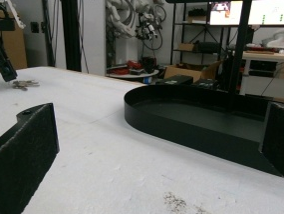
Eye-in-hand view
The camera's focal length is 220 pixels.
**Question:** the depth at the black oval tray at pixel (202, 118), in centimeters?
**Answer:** about 34.1 centimeters

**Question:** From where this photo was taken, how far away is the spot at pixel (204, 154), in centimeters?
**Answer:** about 24.4 centimeters

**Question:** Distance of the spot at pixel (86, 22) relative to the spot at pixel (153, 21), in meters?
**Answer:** about 1.041 meters

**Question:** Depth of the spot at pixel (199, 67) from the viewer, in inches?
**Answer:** about 107.5 inches

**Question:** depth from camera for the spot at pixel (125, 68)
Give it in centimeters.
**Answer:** about 308.8 centimeters

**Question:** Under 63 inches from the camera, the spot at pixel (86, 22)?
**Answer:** no

